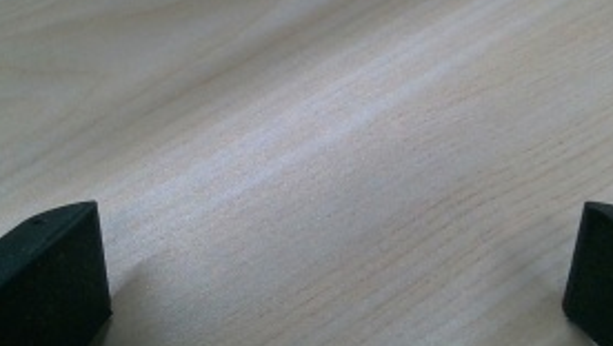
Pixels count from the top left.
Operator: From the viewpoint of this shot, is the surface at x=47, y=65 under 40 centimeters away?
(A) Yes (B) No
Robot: A
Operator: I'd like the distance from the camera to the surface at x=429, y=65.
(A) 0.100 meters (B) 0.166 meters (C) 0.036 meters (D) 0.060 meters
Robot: B
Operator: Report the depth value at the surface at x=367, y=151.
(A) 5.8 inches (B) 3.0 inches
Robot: A
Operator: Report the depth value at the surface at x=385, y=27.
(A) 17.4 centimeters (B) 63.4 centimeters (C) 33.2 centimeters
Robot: A
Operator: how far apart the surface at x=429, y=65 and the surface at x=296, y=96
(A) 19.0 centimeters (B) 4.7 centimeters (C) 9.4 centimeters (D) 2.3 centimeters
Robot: B
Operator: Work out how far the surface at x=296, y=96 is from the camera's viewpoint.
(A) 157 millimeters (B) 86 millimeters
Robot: A
